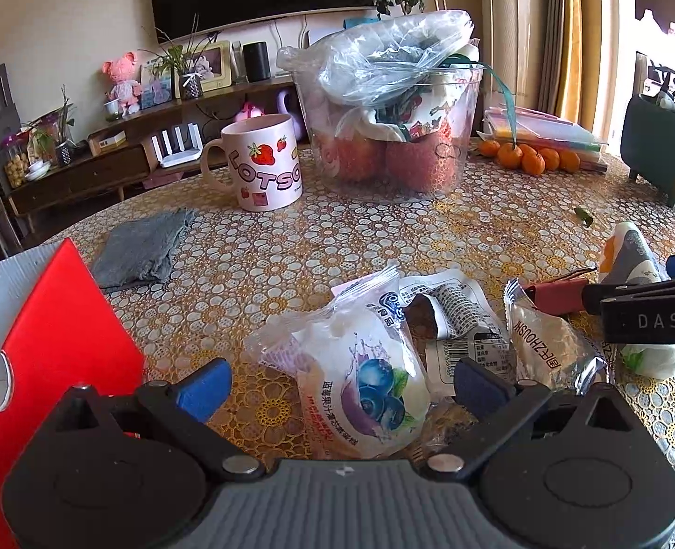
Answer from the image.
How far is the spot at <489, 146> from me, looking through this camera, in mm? About 442 mm.
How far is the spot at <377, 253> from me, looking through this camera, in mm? About 296 mm.
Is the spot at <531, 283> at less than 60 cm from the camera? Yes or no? Yes.
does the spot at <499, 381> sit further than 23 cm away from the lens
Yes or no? No.
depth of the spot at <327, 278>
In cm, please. About 27.7 cm.
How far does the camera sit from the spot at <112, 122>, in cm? About 148.4 cm.
